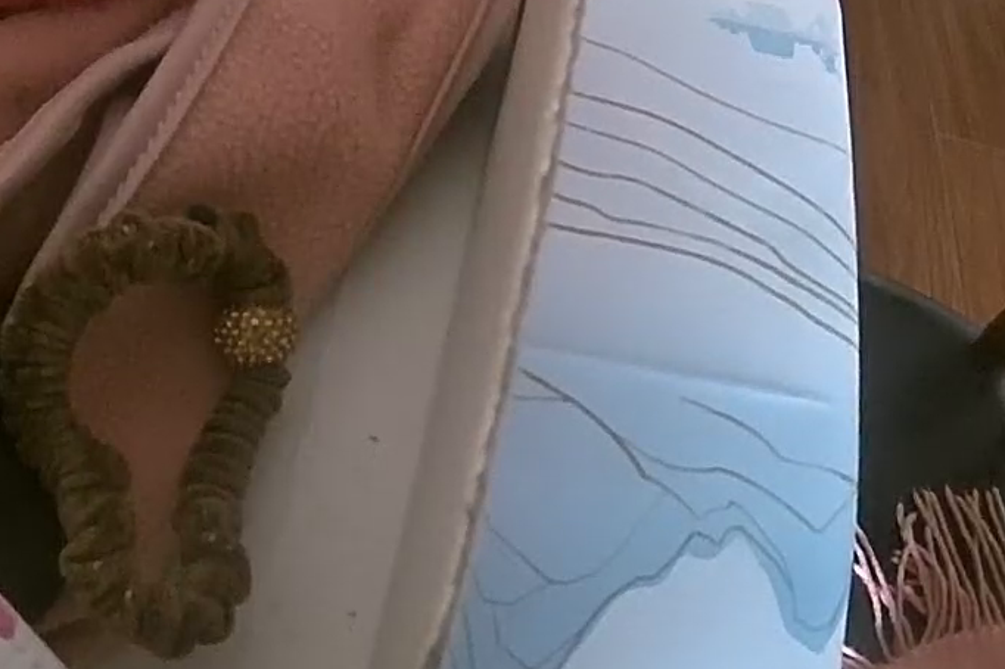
Prompt: Suppose you stand behind the camera facing the same way. Which shoulder, left or right, is the olive scrunchie at (181, 609) closer to?
Response: Left

Prompt: Would nudging the camera leftward bring the olive scrunchie at (181, 609) closer to the middle of the view?
Response: Yes

